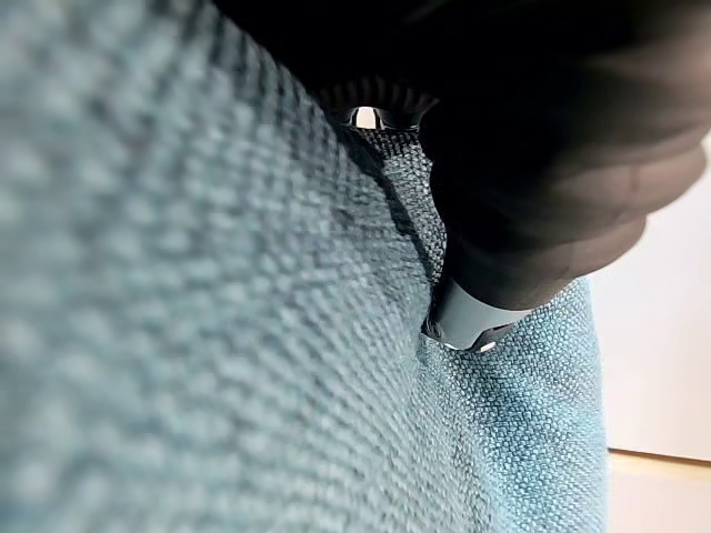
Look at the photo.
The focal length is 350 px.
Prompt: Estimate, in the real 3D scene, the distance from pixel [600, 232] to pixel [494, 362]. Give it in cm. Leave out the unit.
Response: 6.1

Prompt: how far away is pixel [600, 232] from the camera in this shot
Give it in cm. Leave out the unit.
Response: 6.3

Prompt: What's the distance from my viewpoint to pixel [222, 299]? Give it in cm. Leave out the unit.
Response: 4.6

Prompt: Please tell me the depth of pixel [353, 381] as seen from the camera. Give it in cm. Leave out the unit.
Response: 6.4

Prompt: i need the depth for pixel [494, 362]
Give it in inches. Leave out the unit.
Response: 4.5

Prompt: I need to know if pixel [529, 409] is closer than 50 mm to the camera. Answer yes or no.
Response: no

